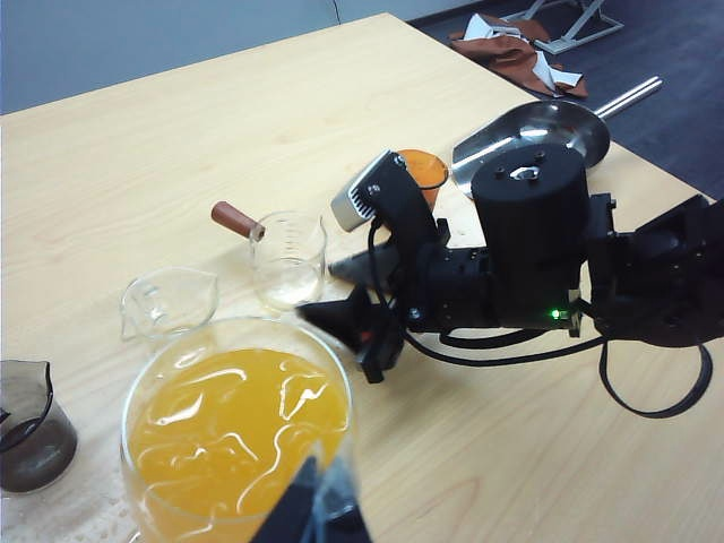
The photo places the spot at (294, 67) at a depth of 68 centimetres.
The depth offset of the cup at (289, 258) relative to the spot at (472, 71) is -27 centimetres.
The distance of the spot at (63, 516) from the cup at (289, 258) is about 25 centimetres.
